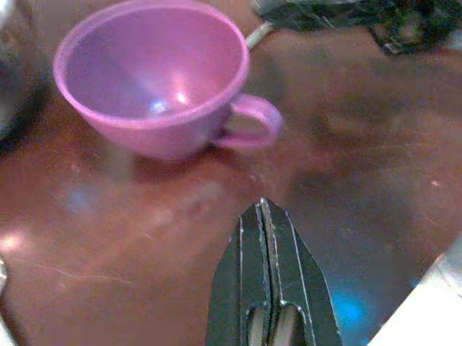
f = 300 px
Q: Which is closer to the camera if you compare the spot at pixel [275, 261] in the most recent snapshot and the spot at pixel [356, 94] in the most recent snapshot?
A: spot at pixel [275, 261] in the most recent snapshot
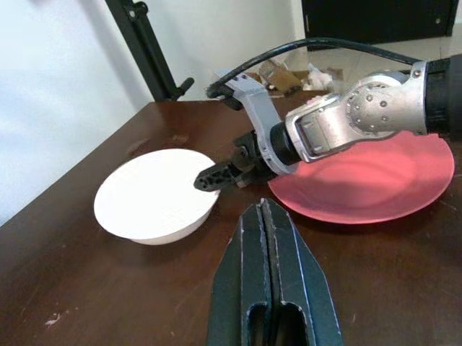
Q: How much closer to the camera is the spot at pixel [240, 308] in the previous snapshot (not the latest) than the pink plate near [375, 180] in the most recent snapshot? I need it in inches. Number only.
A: 10.5
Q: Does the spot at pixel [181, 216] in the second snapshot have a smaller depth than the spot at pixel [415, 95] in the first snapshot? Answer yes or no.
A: No
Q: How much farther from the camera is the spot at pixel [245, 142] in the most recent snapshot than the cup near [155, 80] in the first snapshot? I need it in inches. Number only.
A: 4.0
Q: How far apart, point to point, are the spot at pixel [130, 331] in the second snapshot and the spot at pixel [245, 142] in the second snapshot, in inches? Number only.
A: 8.7
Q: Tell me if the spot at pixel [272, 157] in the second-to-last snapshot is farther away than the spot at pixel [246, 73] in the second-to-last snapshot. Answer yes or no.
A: Yes
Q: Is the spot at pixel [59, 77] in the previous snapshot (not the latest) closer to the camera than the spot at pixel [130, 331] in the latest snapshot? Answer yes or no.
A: Yes
